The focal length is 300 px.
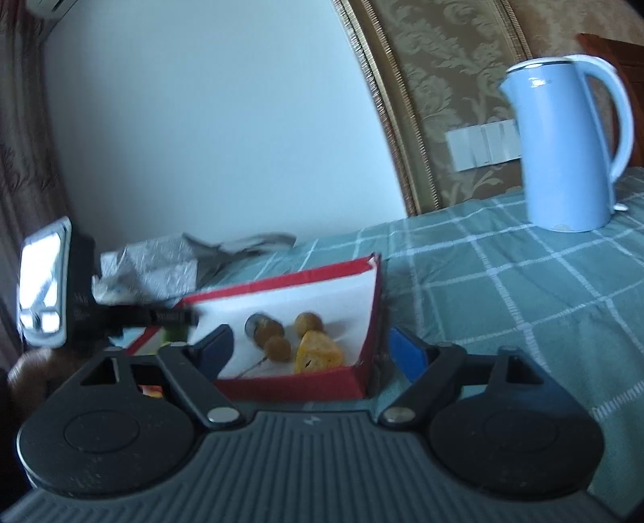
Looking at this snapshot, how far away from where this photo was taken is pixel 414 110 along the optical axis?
0.556 m

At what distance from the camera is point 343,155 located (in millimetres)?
708

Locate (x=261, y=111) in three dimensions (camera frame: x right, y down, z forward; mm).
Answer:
(-128, -376, 709)

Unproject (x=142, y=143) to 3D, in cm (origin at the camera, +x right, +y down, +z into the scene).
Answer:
(-54.8, -36.8, 81.8)

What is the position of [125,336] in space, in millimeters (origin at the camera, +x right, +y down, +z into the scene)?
(-346, 150, 469)

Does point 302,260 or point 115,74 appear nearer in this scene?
point 302,260

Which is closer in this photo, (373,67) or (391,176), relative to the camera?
(373,67)

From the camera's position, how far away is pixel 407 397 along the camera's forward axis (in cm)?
6.3

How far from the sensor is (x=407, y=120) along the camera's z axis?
0.560 m

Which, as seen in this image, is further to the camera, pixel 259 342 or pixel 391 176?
pixel 391 176

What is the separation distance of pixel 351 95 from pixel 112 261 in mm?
694

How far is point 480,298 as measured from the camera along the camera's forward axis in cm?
25.6

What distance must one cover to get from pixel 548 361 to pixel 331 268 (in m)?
0.270

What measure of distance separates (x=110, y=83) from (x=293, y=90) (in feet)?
2.331

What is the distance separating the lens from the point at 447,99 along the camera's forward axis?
0.530 m

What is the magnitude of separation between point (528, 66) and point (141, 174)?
1.040 meters

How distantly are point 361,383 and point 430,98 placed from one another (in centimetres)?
58.7

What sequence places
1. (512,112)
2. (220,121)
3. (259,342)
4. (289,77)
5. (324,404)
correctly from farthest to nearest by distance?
(220,121)
(289,77)
(512,112)
(259,342)
(324,404)

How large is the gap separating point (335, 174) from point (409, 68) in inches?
12.69

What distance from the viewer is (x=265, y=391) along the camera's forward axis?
0.704 feet

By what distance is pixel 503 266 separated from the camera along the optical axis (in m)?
0.288

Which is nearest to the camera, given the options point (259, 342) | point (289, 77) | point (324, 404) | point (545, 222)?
point (324, 404)

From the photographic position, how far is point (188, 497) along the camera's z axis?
0.033 meters
